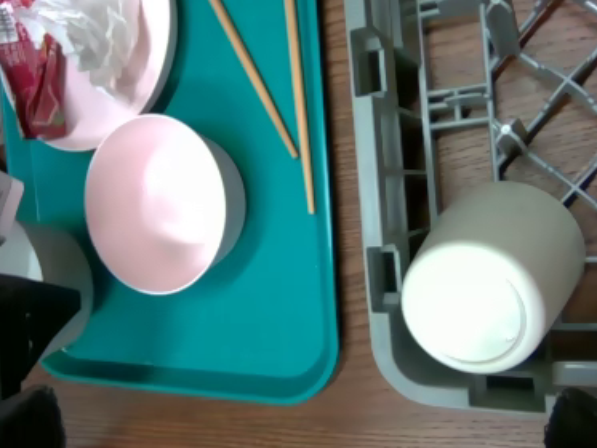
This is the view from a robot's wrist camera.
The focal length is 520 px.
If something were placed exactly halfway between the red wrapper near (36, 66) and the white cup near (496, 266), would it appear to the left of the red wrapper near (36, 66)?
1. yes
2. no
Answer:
2.
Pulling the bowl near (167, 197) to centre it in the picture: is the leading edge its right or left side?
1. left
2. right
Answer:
2.
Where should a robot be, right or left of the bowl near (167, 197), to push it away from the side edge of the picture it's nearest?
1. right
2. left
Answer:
2.
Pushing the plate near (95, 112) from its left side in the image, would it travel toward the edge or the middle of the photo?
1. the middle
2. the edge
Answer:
1.
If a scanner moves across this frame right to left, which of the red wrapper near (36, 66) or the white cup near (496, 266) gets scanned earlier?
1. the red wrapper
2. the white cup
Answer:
2.
